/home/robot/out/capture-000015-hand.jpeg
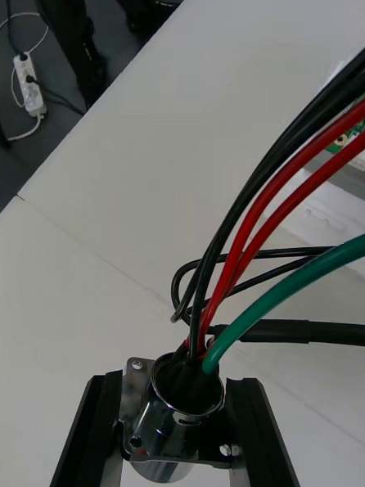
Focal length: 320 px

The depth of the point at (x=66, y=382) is thirteen inches.
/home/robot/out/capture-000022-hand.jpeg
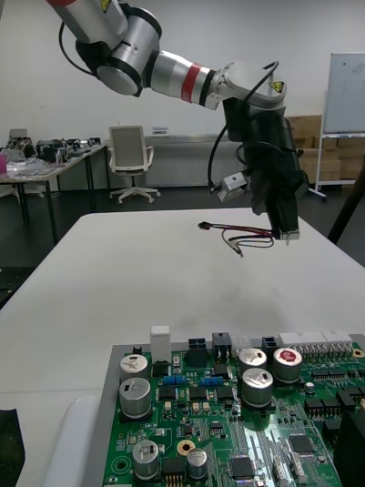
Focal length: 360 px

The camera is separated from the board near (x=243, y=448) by seven inches.
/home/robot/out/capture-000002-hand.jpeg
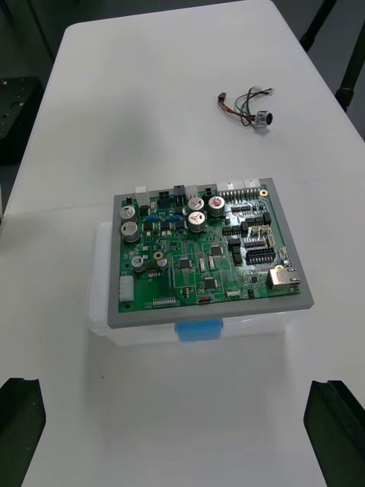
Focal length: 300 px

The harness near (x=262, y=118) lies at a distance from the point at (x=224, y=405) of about twenty-one inches.
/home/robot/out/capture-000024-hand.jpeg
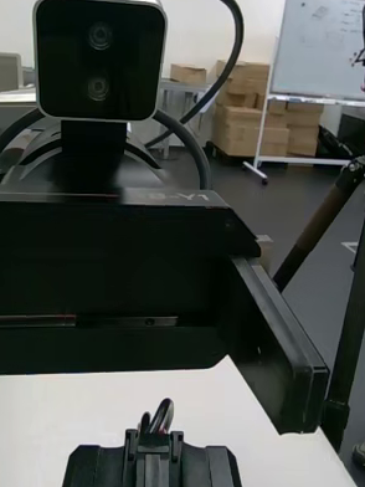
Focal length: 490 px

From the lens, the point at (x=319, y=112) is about one hundred ninety-five inches away.
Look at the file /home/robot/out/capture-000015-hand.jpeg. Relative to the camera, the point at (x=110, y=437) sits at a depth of three inches.
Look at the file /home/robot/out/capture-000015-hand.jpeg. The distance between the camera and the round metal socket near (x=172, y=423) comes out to three inches.
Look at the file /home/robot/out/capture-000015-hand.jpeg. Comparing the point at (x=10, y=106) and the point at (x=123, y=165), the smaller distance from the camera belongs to the point at (x=123, y=165).
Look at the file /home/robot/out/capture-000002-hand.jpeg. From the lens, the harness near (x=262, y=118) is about twenty-five inches away.
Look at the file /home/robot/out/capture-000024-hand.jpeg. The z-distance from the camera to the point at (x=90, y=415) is twenty-six inches.
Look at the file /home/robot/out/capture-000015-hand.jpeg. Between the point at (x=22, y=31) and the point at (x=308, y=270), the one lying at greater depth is the point at (x=22, y=31).
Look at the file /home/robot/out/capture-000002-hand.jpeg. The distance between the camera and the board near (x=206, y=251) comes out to twelve inches.
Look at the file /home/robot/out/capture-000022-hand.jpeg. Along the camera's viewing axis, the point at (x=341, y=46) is one hundred eighty-eight inches out.
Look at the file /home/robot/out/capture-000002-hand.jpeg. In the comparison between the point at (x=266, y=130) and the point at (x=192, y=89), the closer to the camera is the point at (x=266, y=130).
